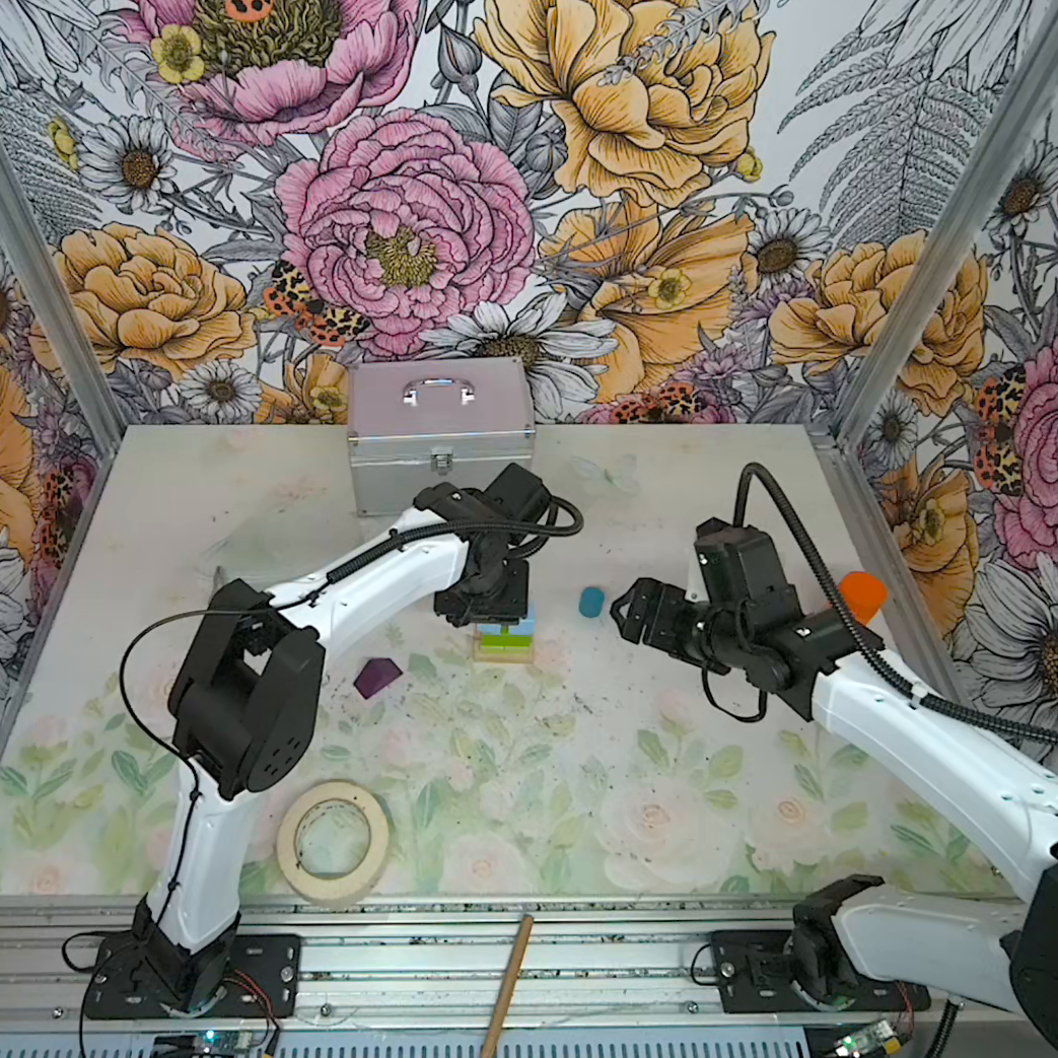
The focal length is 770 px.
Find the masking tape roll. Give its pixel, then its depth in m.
(313, 887), 0.777 m
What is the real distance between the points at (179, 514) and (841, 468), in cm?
102.8
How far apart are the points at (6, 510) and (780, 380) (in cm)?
112.4
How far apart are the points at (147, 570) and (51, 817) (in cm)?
32.5
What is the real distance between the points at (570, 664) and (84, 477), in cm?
78.6
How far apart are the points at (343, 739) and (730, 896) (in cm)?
45.2
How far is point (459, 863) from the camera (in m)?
0.82
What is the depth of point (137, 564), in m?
1.06
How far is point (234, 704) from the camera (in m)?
0.54
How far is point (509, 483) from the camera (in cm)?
75.4
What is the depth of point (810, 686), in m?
0.58
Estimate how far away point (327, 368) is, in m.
1.18
